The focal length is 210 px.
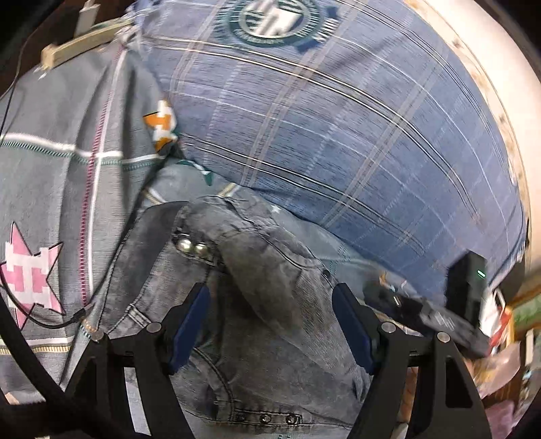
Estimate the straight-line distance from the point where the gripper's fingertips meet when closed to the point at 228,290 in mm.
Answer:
116

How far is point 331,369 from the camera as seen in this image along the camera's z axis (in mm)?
222

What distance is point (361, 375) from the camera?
0.755 feet

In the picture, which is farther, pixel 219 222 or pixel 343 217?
pixel 343 217

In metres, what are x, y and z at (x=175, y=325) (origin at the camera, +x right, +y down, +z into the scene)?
(-0.040, 0.041, 0.076)

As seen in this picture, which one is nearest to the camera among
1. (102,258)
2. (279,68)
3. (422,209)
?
(102,258)

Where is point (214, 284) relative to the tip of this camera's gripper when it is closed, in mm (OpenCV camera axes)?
(-63, 29, 99)

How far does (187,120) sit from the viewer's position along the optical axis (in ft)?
0.93

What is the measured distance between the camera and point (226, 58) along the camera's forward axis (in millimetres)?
222

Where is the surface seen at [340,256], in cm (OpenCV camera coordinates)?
(13.5, 5.1, 37.2)

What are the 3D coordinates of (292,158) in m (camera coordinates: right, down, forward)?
(0.037, -0.111, 0.309)

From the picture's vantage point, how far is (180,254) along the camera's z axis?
0.24 m

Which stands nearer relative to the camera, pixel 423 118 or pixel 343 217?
pixel 423 118

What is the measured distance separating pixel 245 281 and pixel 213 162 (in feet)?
0.71

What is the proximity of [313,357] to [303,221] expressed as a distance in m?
0.23

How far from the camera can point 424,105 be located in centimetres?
21.9

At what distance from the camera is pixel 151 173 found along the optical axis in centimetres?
26.8

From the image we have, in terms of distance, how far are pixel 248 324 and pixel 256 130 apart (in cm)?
26.5

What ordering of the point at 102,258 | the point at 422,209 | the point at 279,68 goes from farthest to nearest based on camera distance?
the point at 422,209 → the point at 279,68 → the point at 102,258

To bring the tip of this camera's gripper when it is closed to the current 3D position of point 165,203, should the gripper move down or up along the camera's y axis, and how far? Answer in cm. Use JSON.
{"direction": "up", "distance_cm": 7.2}

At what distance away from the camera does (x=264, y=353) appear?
0.20 meters

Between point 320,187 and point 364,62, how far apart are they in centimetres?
22.2

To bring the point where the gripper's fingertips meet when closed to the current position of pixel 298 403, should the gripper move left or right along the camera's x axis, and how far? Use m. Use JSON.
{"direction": "right", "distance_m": 0.035}

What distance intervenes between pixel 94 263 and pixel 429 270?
661mm

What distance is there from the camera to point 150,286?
209 millimetres

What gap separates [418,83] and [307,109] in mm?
199

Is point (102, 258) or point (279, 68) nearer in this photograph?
point (102, 258)
